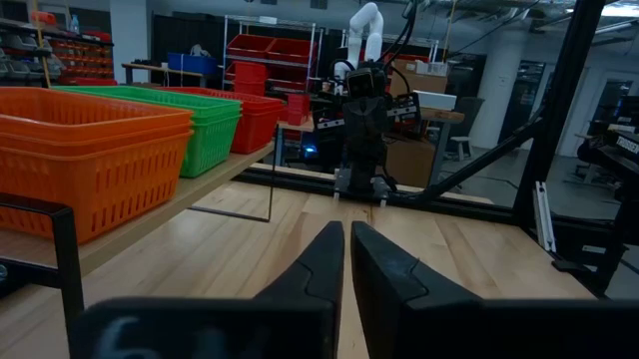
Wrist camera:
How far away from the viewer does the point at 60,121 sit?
26.4 centimetres.
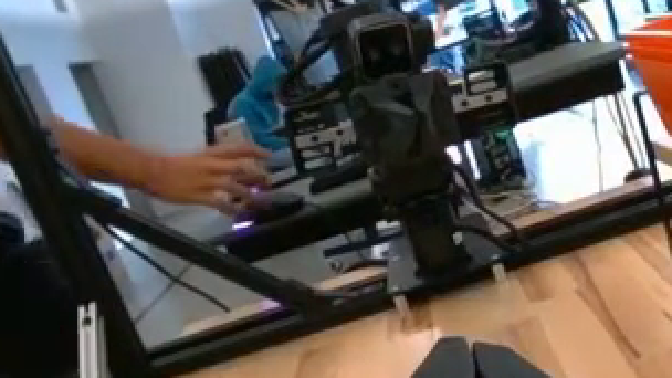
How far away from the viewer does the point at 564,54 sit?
127.8 centimetres.
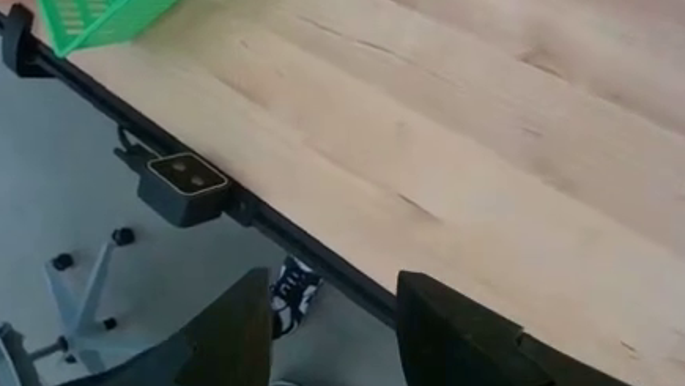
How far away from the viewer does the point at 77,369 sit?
171.4 centimetres.
